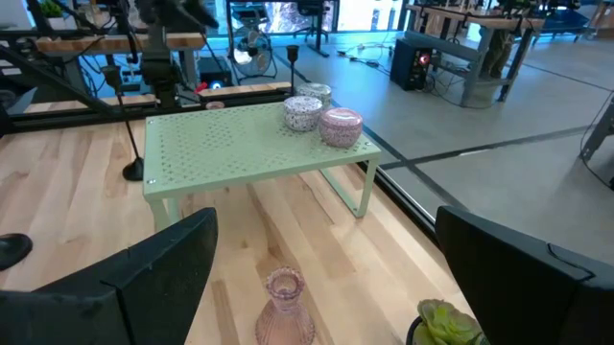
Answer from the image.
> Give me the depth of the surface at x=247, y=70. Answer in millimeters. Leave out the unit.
3534
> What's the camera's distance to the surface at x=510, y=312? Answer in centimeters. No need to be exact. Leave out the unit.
7
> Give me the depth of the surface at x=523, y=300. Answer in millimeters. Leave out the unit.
71
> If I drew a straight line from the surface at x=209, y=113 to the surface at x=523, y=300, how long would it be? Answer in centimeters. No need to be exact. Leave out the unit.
53
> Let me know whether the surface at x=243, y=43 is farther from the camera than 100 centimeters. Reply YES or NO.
YES
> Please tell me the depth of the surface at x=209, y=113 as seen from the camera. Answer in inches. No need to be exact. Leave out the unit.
21
